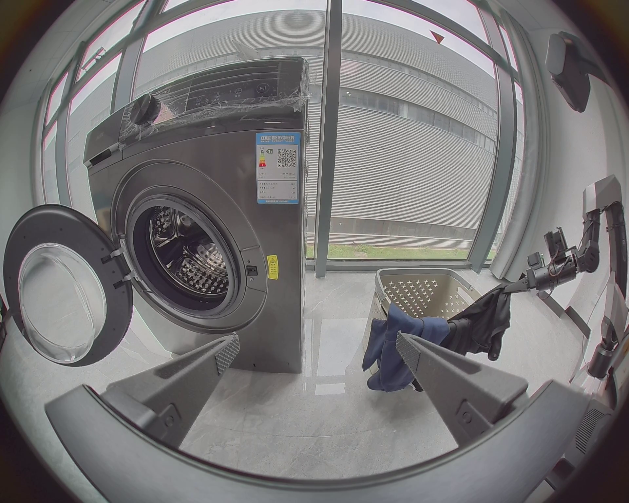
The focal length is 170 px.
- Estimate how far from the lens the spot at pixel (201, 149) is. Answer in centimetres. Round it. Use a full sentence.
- Relative to the camera, the spot at pixel (201, 149) sits at a depth of 22cm.
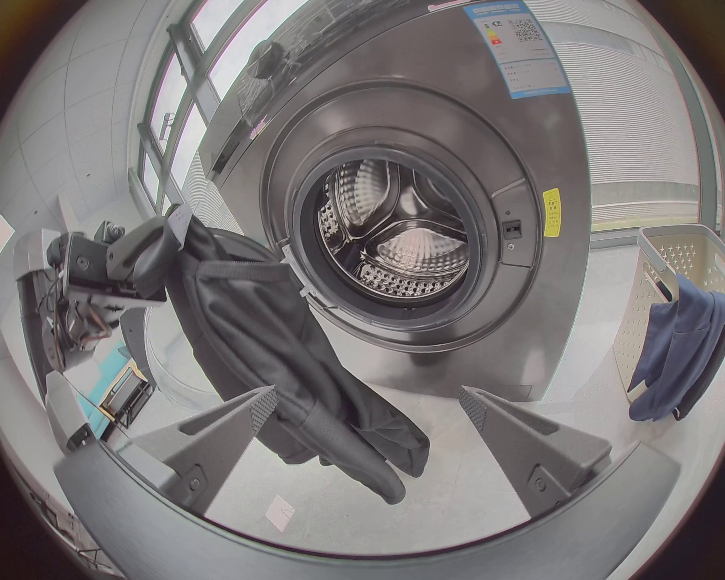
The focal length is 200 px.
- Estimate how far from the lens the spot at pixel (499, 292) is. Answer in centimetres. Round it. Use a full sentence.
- Relative to the camera, the spot at pixel (499, 292) sits at a depth of 25cm.
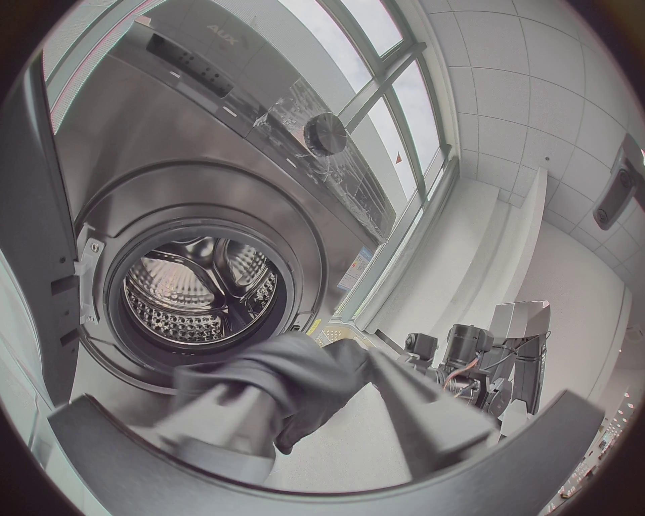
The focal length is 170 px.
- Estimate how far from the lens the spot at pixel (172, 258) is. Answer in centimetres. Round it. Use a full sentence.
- Relative to the camera, the spot at pixel (172, 258) sits at a depth of 41cm.
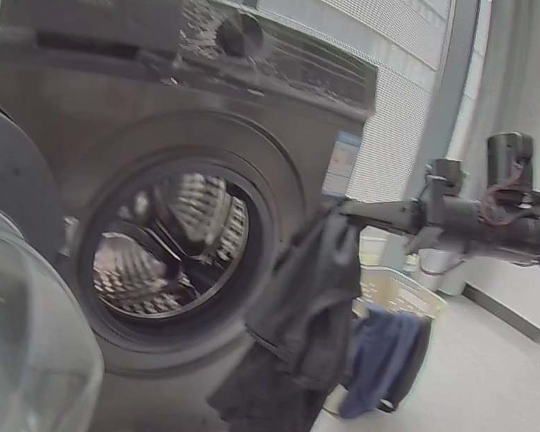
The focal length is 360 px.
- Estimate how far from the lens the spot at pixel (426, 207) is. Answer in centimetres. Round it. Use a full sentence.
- Relative to the camera, the spot at pixel (426, 207) sits at a depth of 38cm.
